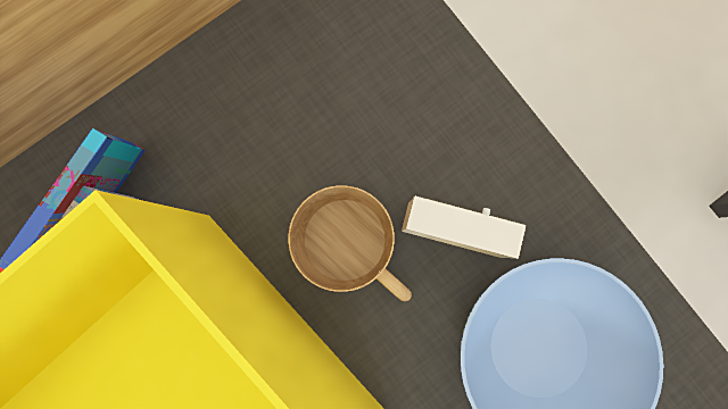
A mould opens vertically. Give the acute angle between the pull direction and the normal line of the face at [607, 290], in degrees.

61

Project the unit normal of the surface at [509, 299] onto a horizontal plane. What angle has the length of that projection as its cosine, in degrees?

48

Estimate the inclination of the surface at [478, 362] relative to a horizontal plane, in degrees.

46

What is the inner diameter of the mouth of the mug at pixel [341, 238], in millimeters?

74

